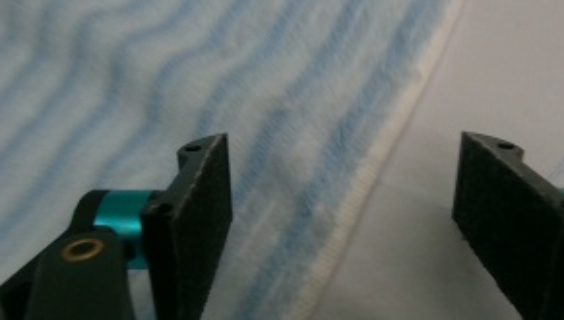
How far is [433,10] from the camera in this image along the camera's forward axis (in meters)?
0.133

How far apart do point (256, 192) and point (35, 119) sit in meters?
0.081

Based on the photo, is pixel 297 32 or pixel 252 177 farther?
pixel 297 32

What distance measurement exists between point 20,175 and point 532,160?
0.147m

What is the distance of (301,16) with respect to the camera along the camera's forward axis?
14.1cm

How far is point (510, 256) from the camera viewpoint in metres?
0.071

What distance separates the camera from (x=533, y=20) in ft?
0.411

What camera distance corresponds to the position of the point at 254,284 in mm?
106

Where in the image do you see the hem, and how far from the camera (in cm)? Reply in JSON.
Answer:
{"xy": [363, 181], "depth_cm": 11.2}

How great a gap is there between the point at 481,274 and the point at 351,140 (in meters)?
0.047

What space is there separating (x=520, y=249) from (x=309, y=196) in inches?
2.18

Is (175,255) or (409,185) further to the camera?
(409,185)

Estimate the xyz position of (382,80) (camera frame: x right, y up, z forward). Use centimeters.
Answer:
(3.0, 2.4, 12.5)

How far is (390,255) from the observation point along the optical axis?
0.338 feet

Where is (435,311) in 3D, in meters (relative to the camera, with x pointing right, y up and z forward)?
(0.035, -0.035, 0.096)

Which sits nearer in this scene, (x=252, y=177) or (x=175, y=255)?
(x=175, y=255)

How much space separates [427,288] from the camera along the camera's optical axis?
0.098 meters

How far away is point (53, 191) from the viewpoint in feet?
0.417
